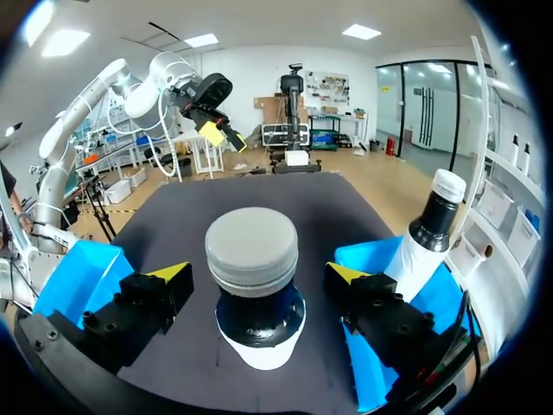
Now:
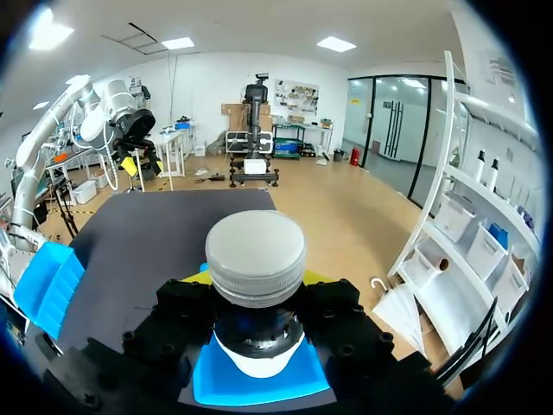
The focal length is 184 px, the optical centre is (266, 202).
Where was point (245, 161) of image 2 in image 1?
[287, 153]
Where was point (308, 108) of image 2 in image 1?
[340, 98]
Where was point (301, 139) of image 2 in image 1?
[337, 130]
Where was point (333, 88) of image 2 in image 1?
[362, 77]
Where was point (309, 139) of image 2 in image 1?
[344, 130]
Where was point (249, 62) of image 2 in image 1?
[277, 55]
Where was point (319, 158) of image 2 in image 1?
[356, 149]
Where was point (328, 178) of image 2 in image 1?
[366, 168]
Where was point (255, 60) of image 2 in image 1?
[282, 53]
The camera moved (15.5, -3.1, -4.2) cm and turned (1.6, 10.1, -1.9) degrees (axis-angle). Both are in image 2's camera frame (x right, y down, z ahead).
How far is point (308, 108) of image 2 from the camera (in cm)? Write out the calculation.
Same point in image 1: (340, 98)
Lens distortion: too large to triangulate
Depth by eye ≈ 393.5 cm
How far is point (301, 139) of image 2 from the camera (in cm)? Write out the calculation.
Same point in image 1: (337, 130)
Lens distortion: too large to triangulate
Depth by eye ≈ 403.9 cm
